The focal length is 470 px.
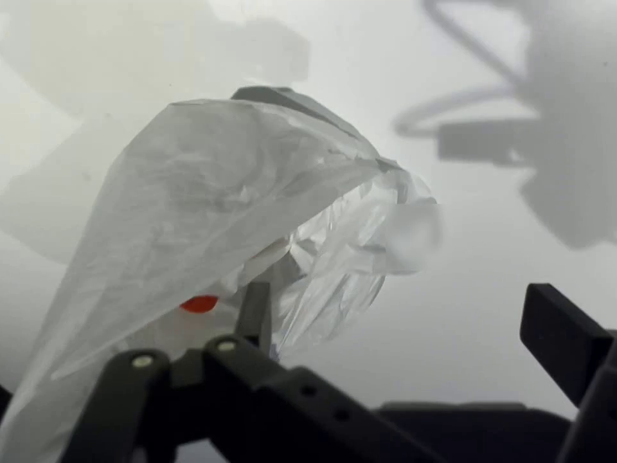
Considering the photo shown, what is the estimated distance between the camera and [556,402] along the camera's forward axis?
0.604 metres

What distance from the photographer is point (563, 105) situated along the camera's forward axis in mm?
395

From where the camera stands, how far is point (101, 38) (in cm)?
42.3

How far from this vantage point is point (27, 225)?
0.569 meters

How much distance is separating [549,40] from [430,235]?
0.667 feet

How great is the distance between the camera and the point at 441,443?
86 millimetres

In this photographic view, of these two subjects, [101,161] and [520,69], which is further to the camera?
[101,161]

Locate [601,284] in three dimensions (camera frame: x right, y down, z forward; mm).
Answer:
(305, 55, 489)

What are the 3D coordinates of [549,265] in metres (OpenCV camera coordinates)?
(0.249, 0.035, 0.486)

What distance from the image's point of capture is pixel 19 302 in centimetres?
65.2

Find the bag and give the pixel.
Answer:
(193, 173)

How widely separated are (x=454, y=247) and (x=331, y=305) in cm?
14.7

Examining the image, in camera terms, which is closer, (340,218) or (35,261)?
(340,218)

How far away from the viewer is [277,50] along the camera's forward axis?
40.5cm

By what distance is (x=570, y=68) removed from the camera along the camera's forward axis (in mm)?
378

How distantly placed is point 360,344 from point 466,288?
15.7 cm

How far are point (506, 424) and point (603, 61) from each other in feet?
1.250

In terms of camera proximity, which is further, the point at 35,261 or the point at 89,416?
the point at 35,261
